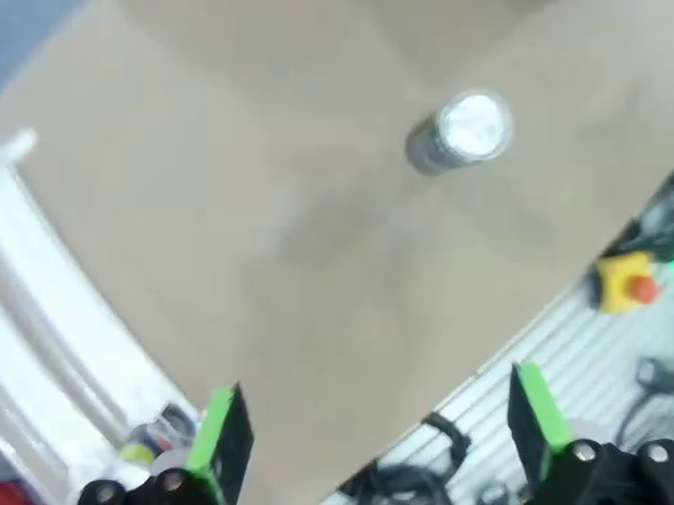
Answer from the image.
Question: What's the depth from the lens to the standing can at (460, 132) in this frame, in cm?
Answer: Roughly 33.6cm.

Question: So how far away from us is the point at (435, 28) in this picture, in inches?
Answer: 18.3in.

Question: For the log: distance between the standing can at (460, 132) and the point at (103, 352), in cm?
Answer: Around 40.5cm.

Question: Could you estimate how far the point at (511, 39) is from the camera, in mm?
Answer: Estimated at 471mm.

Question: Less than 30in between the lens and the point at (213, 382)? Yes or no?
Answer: yes

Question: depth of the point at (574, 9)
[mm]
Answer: That's 474mm.

